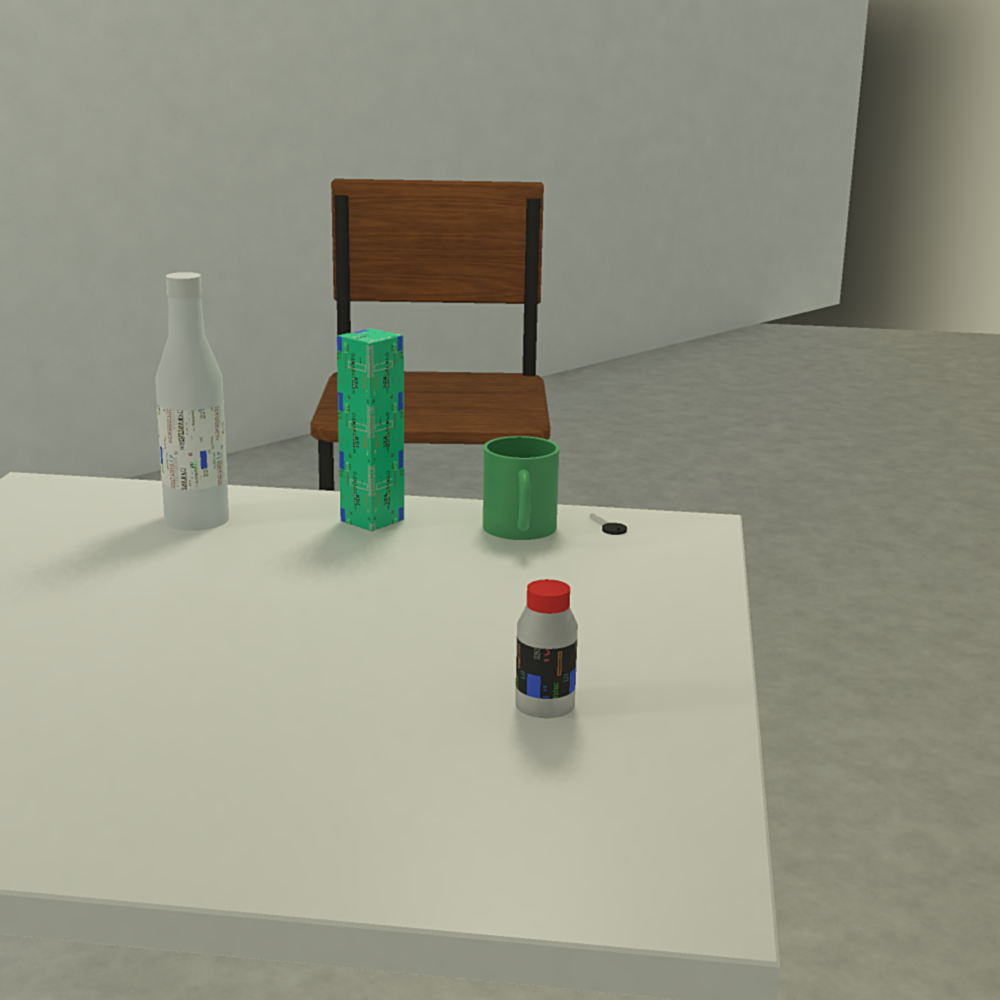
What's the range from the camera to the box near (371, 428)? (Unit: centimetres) 131
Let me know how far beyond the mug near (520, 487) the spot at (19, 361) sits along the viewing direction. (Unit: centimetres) 218
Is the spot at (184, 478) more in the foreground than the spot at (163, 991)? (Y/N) Y
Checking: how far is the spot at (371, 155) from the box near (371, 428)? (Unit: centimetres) 291
